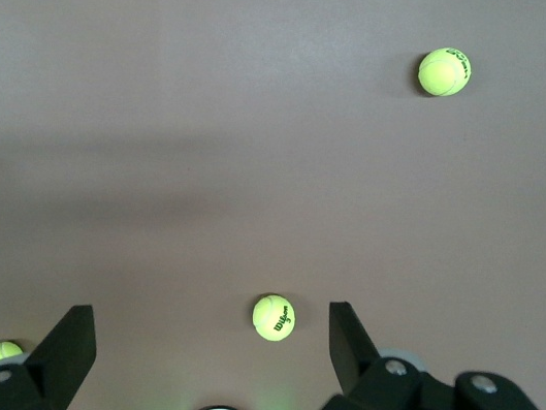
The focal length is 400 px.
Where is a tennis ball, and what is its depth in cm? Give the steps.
Position in the image: (444, 74)
Edge pixels: (444, 49), (444, 95)
Size in the image = 95 - 49 = 46 px
True size ≈ 6.3 cm
Distance = focal length · true size / size in the image = 400 · 6.3 / 46 = 54.8 cm
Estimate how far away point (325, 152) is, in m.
0.618
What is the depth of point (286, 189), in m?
0.631
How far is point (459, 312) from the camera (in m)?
0.670
